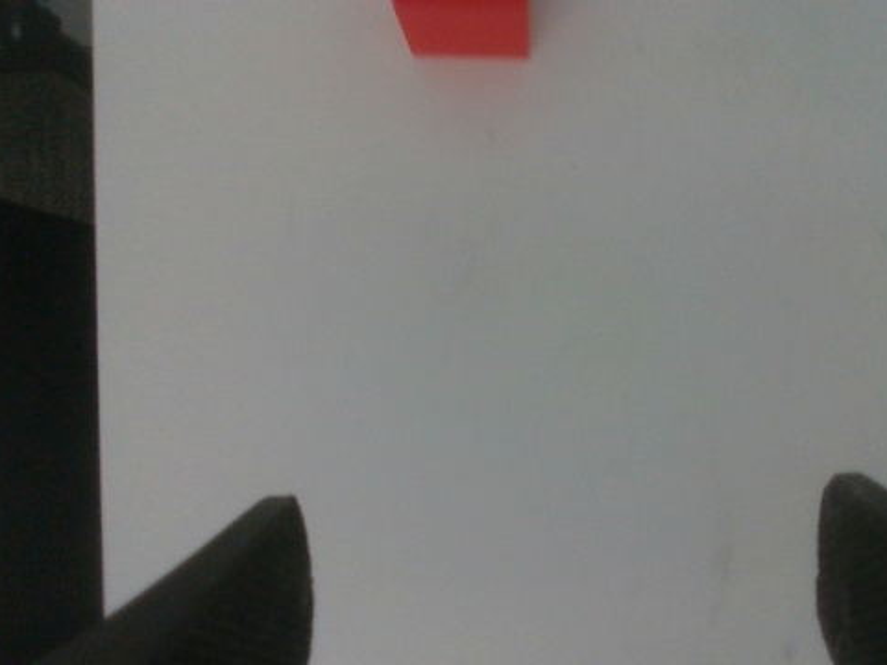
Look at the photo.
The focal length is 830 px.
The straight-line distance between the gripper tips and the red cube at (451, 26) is 25.7 cm.
